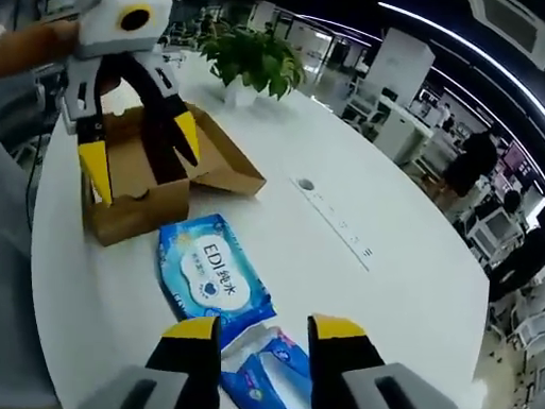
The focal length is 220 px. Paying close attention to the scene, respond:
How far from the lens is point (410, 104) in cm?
417.6

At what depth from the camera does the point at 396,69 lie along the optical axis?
4.012m

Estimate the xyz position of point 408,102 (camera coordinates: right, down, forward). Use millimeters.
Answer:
(3195, -2445, 4162)

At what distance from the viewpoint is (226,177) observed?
337mm

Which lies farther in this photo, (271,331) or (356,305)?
(356,305)

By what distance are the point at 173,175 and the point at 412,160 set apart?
3.150 m

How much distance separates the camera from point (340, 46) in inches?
185.29

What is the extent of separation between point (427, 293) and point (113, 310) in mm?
615

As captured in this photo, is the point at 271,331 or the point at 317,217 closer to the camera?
the point at 271,331

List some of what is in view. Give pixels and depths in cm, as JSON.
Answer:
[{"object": "open shoe box", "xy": [152, 175], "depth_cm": 39.7}, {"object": "white table", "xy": [380, 287], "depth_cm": 38.0}]

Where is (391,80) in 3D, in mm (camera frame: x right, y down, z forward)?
(2838, -3003, 4189)

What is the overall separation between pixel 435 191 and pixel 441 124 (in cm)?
296.1

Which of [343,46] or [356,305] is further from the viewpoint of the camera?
[343,46]

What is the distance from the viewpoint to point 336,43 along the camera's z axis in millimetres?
4707

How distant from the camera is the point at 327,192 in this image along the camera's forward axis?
0.536 metres

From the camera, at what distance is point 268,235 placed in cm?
39.0

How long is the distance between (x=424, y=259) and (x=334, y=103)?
14.086 ft

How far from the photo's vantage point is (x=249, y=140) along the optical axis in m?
0.599
